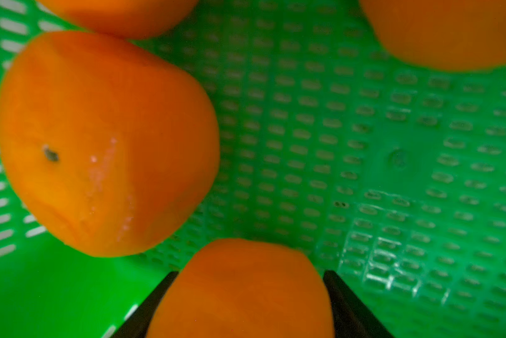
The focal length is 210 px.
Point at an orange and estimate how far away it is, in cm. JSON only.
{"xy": [107, 129], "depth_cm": 5.8}
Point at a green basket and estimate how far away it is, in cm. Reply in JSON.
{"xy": [381, 164], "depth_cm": 9.4}
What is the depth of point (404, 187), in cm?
9.4
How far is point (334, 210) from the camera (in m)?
0.102
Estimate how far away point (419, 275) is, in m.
0.100
